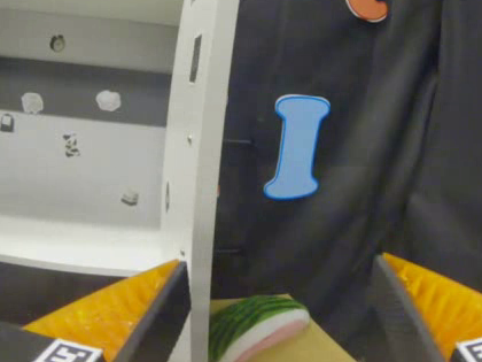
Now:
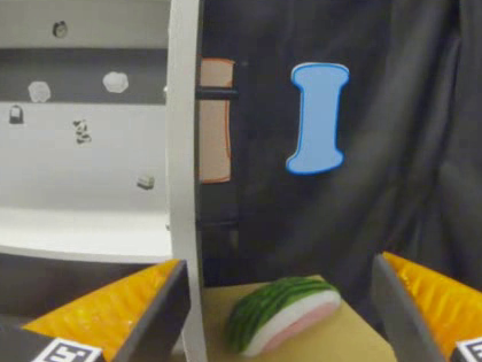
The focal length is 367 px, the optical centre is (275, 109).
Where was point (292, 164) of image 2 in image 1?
[269, 189]
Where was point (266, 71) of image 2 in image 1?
[252, 100]
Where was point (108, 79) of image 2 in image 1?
[101, 97]
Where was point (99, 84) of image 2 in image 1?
[92, 100]
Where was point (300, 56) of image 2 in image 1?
[285, 88]
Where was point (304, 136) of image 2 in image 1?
[283, 163]
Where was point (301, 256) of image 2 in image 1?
[271, 277]
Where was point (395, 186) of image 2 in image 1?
[365, 214]
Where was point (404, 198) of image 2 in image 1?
[373, 225]
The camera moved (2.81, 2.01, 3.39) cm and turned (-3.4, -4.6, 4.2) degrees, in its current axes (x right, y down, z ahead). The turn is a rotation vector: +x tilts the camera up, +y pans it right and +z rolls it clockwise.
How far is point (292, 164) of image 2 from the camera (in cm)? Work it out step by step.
Same point in image 1: (269, 189)
Lens distortion: too large to triangulate
Estimated depth ≈ 82.7 cm
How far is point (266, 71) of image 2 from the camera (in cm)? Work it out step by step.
Same point in image 1: (252, 100)
Lens distortion: too large to triangulate
Estimated depth ≈ 79.4 cm
